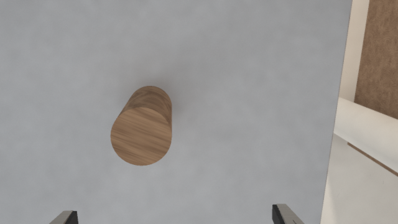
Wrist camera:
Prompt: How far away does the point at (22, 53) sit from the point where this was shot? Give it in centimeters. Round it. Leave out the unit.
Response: 29

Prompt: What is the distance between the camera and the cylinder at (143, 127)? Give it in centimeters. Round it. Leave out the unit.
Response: 22

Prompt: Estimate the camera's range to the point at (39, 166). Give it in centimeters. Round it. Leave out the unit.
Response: 31

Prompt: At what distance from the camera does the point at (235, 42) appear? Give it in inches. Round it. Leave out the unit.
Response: 12

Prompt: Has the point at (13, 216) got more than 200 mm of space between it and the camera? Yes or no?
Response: yes

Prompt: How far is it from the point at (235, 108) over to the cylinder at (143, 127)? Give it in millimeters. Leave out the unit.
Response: 116

